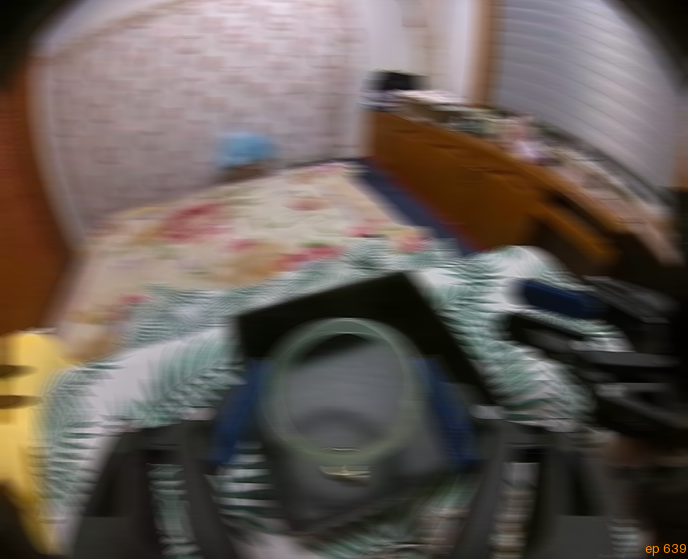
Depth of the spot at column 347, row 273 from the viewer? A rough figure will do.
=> 23 in or so.
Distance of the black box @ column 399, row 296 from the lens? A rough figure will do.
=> It's 7 in away.
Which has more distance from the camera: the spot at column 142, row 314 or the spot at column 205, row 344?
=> Probably the spot at column 142, row 314.
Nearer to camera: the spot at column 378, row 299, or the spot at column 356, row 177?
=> The spot at column 378, row 299 is the nearer one.
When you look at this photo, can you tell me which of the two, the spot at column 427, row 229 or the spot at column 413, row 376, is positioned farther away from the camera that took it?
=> The spot at column 427, row 229 sits farther back.
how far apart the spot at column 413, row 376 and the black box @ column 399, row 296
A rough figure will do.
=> I'd say 3 in.
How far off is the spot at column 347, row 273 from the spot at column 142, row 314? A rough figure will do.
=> About 21 in, straight-line.
